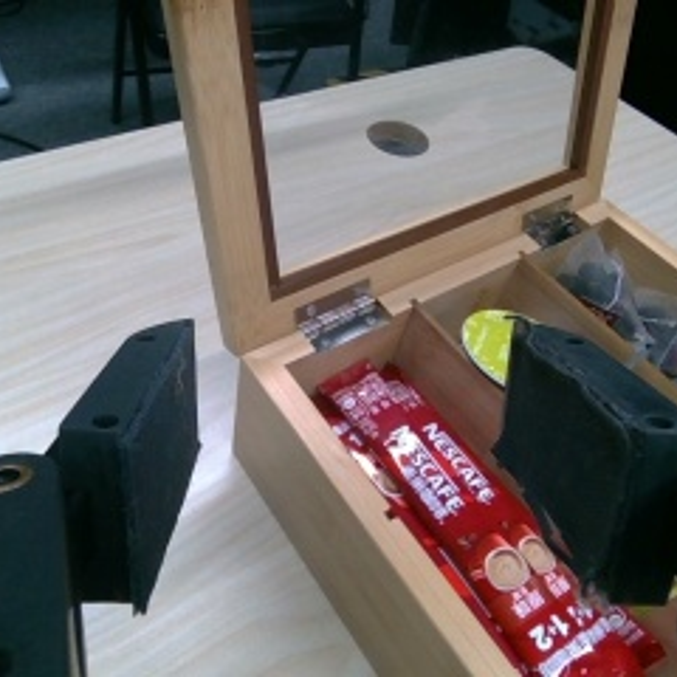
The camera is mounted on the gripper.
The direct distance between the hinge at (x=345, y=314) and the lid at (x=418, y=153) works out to 0.08 metres.
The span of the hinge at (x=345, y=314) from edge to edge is 0.02 metres.
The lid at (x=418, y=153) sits 0.26 metres from the camera.
